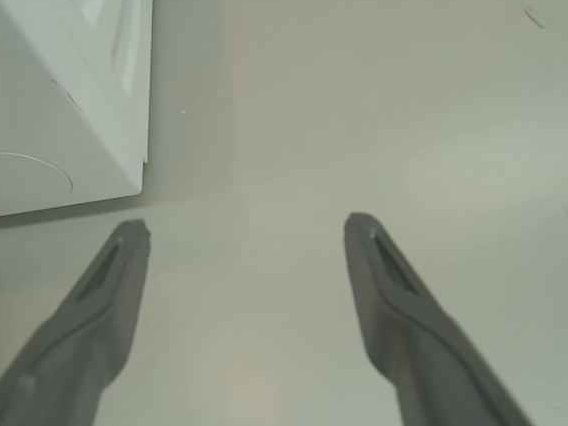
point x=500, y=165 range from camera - 19.5 inches
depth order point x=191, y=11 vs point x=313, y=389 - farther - point x=191, y=11
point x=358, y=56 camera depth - 22.8 inches
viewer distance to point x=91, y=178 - 18.2 inches
